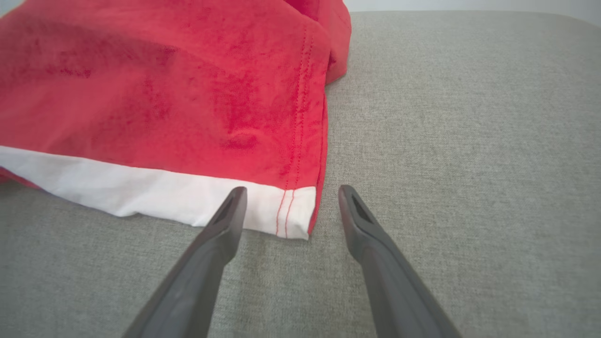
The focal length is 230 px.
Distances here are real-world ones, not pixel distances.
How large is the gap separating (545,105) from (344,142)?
147 millimetres

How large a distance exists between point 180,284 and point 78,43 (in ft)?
0.596

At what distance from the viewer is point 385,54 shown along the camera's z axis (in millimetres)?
214

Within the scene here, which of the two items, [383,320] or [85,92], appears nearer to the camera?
[383,320]

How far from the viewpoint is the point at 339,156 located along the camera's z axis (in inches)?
5.75

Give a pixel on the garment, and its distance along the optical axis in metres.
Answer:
(164, 94), 0.145 metres

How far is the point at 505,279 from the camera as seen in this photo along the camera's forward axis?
0.330ft

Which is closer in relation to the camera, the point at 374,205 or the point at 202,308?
the point at 202,308

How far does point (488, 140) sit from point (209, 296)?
17.3cm

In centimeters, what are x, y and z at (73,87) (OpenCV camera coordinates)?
(-15.6, -6.8, 15.0)

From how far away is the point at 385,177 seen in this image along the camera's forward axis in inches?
5.30

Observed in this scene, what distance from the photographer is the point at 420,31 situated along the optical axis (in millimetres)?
244

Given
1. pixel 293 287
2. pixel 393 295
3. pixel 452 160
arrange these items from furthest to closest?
1. pixel 452 160
2. pixel 293 287
3. pixel 393 295

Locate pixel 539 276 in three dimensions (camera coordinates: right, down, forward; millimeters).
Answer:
(109, 41, 100)

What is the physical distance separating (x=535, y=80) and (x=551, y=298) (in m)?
0.173

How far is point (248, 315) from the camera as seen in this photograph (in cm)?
10.7

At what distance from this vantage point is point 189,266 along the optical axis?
6.9 centimetres

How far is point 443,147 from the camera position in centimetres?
14.2
